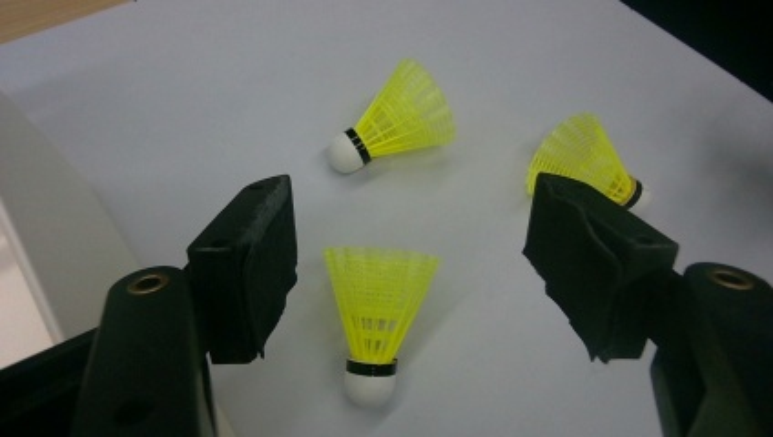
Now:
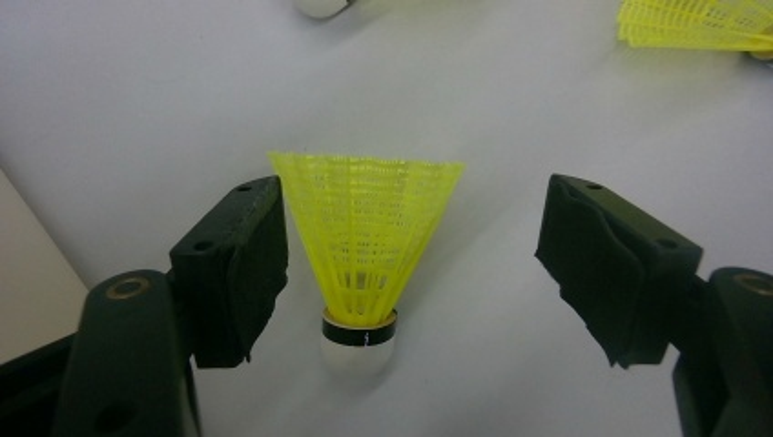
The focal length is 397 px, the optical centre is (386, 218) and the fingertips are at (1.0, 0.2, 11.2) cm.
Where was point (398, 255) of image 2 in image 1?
[402, 311]
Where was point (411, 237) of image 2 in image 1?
[410, 299]
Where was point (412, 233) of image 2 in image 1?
[411, 297]
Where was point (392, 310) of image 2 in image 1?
[395, 355]
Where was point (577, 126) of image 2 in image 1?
[508, 243]
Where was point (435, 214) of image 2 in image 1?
[425, 287]
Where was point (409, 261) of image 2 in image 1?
[409, 319]
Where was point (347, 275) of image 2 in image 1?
[366, 323]
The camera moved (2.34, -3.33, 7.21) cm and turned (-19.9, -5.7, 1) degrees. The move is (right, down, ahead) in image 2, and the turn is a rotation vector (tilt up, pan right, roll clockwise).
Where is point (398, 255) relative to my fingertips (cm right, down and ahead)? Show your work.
Same point in image 1: (402, 311)
Lens distortion: small
With the camera's turn undone = (402, 311) rotated by (19.9, 5.7, -1) degrees = (442, 171)
Parallax in y = 171 - 255 = -84 px
Pixels from centre = 171 - 218 = -47 px
Depth = (focal length × move down - pixels from centre × move ahead) / parallax = (397 × (-3.33) - (-47) × 7.21) / (-84) = (-1322.01 - (-338.87)) / (-84) = -983.14 / (-84) = 11.7 cm
Right of the camera = (x - centre x) × depth / focal length = (398 - 386) × 11.7 / 397 = 0.4 cm
Down from the camera = (y - centre y) × depth / focal length = (255 - 218) × 11.7 / 397 = 1.1 cm
Offset = (right, down, depth) - fingertips = (0.4, 1.1, 11.7) - (1.0, 0.2, 11.2) = (-0.6, 0.9, 0.5) cm
Is that point where the fingertips would close? maybe
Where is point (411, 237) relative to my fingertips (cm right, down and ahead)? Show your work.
Same point in image 1: (410, 299)
Lens distortion: small
With the camera's turn undone = (410, 299) rotated by (19.9, 5.7, -1) degrees = (450, 159)
Parallax in y = 159 - 237 = -78 px
Pixels from centre = 159 - 218 = -59 px
Depth = (focal length × move down - pixels from centre × move ahead) / parallax = (397 × (-3.33) - (-59) × 7.21) / (-78) = (-1322.01 - (-425.39)) / (-78) = -896.62 / (-78) = 11.5 cm
Right of the camera = (x - centre x) × depth / focal length = (411 - 386) × 11.5 / 397 = 0.7 cm
Down from the camera = (y - centre y) × depth / focal length = (237 - 218) × 11.5 / 397 = 0.6 cm
Offset = (right, down, depth) - fingertips = (0.7, 0.6, 11.5) - (1.0, 0.2, 11.2) = (-0.3, 0.4, 0.3) cm
Is that point where the fingertips would close? yes
